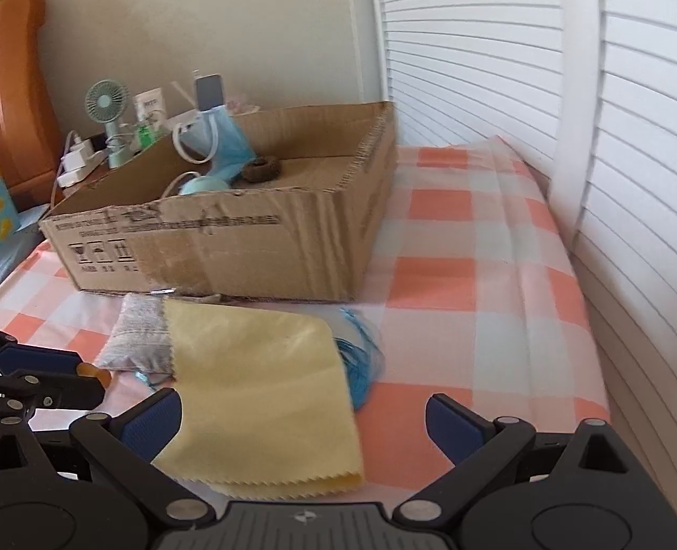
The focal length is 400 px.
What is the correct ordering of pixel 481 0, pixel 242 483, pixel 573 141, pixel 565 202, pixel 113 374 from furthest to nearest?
1. pixel 481 0
2. pixel 565 202
3. pixel 573 141
4. pixel 113 374
5. pixel 242 483

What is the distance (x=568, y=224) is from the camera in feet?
1.06

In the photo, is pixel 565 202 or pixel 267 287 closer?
pixel 267 287

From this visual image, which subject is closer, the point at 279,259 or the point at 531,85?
the point at 279,259

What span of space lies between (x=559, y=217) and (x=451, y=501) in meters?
0.35

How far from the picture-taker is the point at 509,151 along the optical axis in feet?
1.43

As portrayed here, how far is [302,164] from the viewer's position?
42.0cm

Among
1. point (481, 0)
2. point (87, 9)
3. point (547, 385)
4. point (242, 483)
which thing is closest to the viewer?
point (242, 483)

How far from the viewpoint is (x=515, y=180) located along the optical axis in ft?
1.20

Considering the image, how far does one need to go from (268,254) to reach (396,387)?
10.3 cm

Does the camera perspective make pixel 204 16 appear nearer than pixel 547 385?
No

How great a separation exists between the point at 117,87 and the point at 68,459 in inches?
35.17

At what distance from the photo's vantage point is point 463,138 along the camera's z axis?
23.79 inches

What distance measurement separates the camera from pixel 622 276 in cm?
26.2

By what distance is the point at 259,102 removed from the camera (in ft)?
3.17

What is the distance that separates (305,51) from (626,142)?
0.88 m

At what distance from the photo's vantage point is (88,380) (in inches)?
6.55

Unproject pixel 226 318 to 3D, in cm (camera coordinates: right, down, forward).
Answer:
(-6.2, 2.3, 21.2)

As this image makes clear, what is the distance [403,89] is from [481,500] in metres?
0.92

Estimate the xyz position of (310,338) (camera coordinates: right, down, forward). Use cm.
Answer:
(-1.4, 3.3, 20.4)

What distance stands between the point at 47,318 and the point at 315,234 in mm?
250

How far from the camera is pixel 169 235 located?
231mm

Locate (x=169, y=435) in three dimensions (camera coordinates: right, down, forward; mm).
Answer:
(-59, 56, 121)
